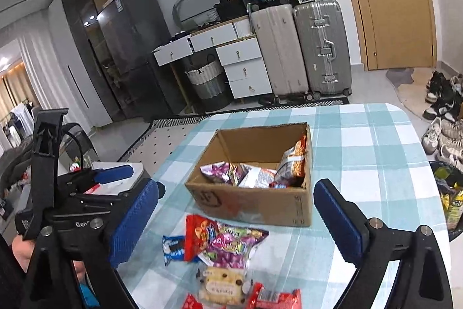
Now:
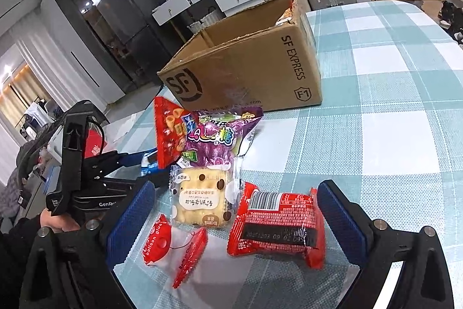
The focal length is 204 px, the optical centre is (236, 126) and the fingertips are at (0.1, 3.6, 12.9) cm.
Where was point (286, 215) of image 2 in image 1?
[281, 305]
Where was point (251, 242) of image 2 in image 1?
out of view
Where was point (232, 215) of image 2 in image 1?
[246, 300]
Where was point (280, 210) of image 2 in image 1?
[278, 302]
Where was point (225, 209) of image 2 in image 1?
[241, 297]
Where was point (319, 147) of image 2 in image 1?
[304, 259]
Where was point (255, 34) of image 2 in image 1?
[275, 190]
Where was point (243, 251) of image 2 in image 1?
out of view
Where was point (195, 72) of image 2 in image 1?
[219, 195]
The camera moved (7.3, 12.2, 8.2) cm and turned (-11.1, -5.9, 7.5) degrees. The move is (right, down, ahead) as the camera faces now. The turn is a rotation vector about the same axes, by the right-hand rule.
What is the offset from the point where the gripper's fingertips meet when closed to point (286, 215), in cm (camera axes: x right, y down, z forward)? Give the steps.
Same point in image 1: (281, 305)
Lens distortion: too large to triangulate
Depth by eye ~ 13.8 cm
Right of the camera ~ 3.7 cm
Down from the camera ~ 6.6 cm
From the fingertips = (right, down, depth) - fingertips = (3.7, 6.6, 13.8) - (0.1, 3.6, 12.9) = (3.6, 3.0, 0.9) cm
Between the fingers? no
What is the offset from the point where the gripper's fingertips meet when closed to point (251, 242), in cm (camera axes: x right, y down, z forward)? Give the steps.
Same point in image 1: out of view, so can't triangulate
Depth by eye ~ 14.0 cm
Right of the camera ~ 1.2 cm
Down from the camera ~ 9.0 cm
From the fingertips = (right, down, depth) - fingertips = (1.2, 9.0, 14.0) - (0.1, 3.6, 12.9) = (1.1, 5.4, 1.1) cm
Between the fingers? no
